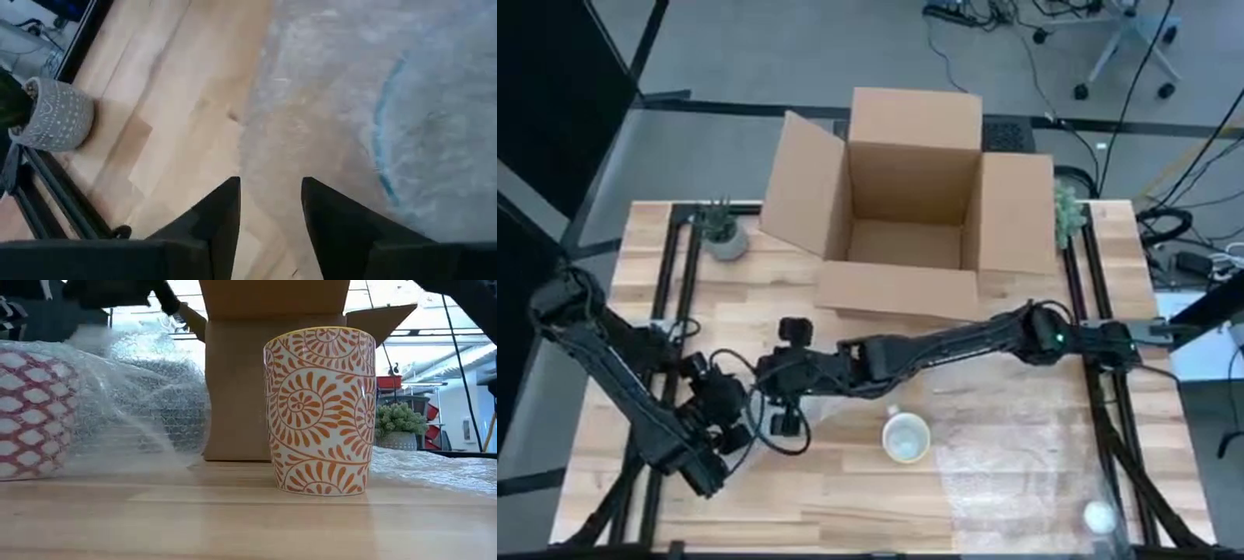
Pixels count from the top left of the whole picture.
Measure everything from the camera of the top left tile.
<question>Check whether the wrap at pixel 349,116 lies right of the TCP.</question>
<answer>yes</answer>
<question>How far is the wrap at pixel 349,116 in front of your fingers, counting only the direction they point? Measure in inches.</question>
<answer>3.4 in</answer>
